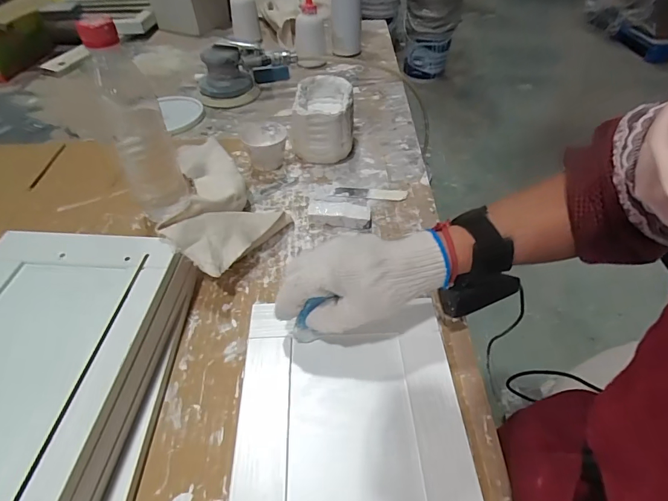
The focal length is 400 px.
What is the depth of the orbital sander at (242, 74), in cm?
74.3
